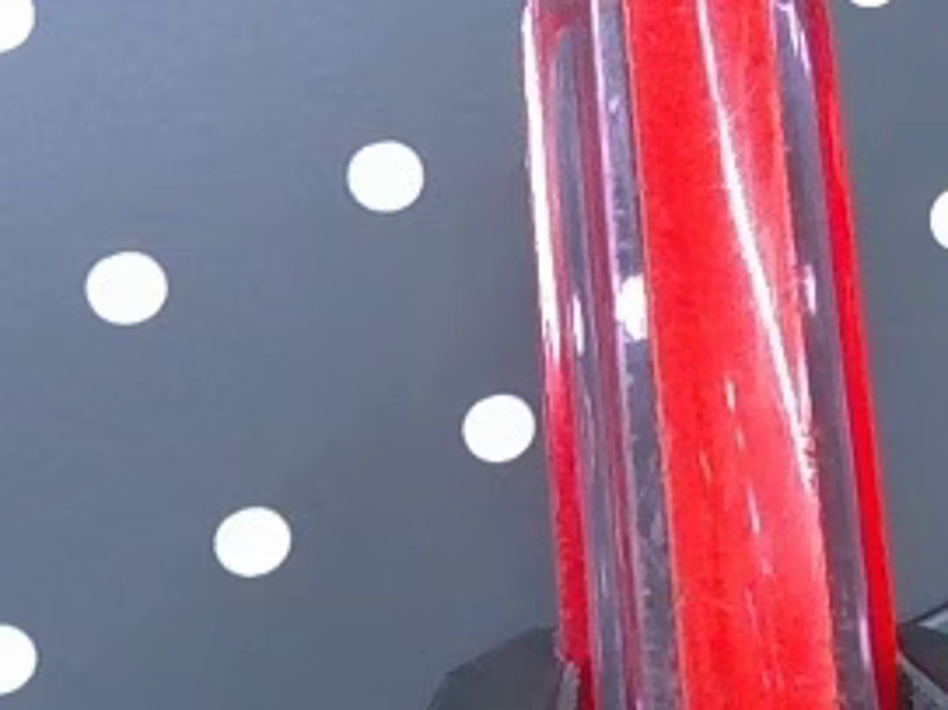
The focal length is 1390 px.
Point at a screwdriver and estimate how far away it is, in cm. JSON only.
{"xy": [722, 557], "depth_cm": 8.6}
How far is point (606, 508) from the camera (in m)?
0.09
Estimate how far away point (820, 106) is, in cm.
9.5
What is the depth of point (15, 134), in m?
0.12
